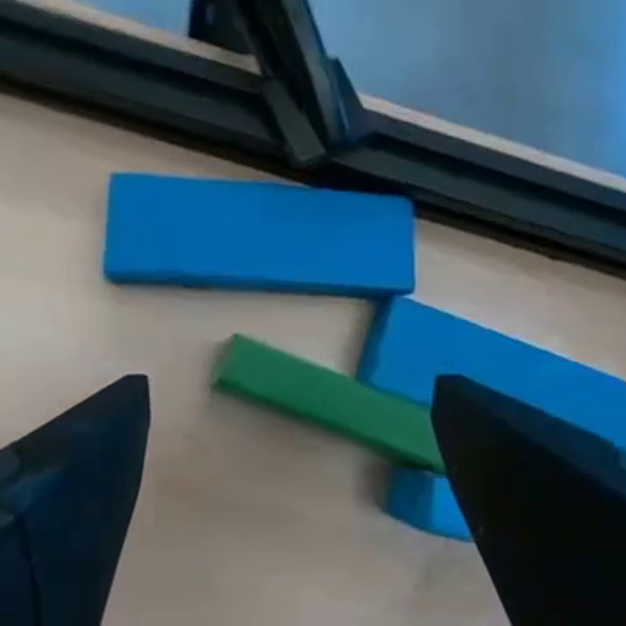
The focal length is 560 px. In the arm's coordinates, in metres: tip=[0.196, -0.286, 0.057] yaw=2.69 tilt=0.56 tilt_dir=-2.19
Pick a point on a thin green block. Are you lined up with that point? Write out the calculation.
Thin green block: at (324, 400)
Where the gripper would land: (247, 412)
Offset right in the picture ≈ 0.022 m
Offset up in the picture ≈ 0.004 m
Picture right, in the arm's axes = (cos(yaw), sin(yaw)) = (cos(2.69), sin(2.69)) = (-0.900, 0.436)
Picture up, in the arm's axes = (-sin(yaw), cos(yaw)) = (-0.436, -0.900)
Move = offset right · picture right + offset up · picture up = 0.022 · (-0.900, 0.436) + 0.004 · (-0.436, -0.900) = (-0.022, 0.006) m
Target = tip + move = (0.196, -0.286) + (-0.022, 0.006) = (0.174, -0.280) m
Distance to move = √((-0.022)² + 0.006²) = 0.023 m
Lined up (within 0.02 m)? 0.023 ≥ 0.02, so no
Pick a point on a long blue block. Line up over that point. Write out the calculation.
Long blue block: at (259, 235)
Where the gripper would land: (247, 412)
Offset right in the picture ≈ 0.001 m
Offset up in the picture ≈ 0.053 m
Picture right, in the arm's axes = (cos(yaw), sin(yaw)) = (cos(2.69), sin(2.69)) = (-0.900, 0.436)
Picture up, in the arm's axes = (-sin(yaw), cos(yaw)) = (-0.436, -0.900)
Move = offset right · picture right + offset up · picture up = 0.001 · (-0.900, 0.436) + 0.053 · (-0.436, -0.900) = (-0.024, -0.047) m
Target = tip + move = (0.196, -0.286) + (-0.024, -0.047) = (0.172, -0.333) m
Distance to move = √((-0.024)² + (-0.047)²) = 0.053 m
Lined up already (within 0.02 m)? 0.053 ≥ 0.02, so no
